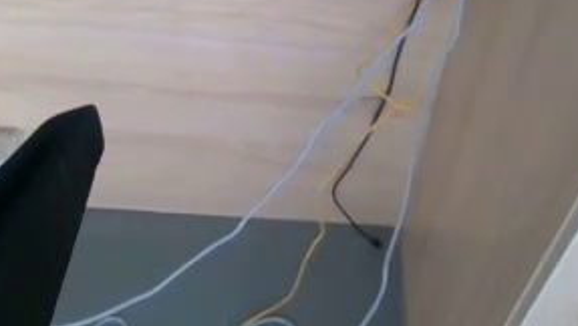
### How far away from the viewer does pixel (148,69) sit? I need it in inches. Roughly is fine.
Roughly 41 in

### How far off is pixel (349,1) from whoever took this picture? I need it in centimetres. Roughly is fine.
Roughly 94 cm

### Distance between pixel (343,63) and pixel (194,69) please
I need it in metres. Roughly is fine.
Roughly 0.23 m

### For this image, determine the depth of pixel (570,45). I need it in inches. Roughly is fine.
Roughly 22 in

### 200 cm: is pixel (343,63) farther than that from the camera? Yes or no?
No

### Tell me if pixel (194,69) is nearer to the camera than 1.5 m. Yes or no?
Yes

